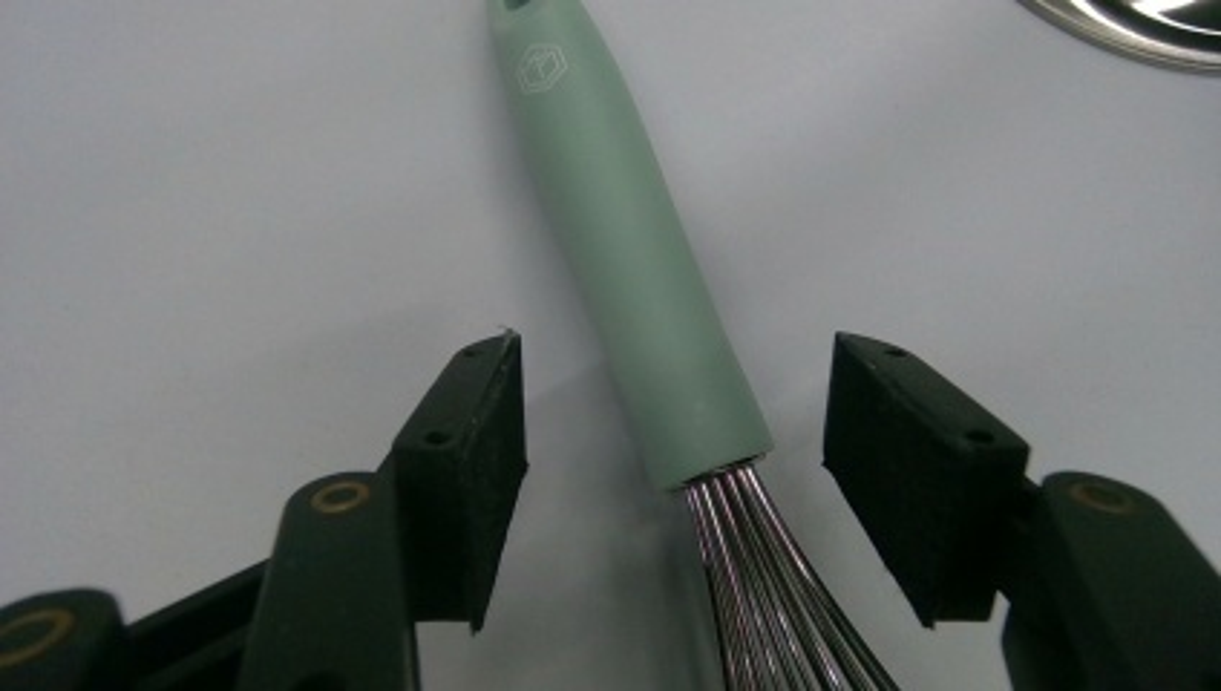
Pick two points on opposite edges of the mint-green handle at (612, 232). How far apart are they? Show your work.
Real span ≈ 2.2 cm
Opposite edges: (565, 251), (672, 209)
Span in the image = sqrt((672 - 565)^2 + (251 - 209)^2) = 115 px
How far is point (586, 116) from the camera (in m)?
0.120
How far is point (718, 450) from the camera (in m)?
0.102
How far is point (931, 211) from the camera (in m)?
0.145
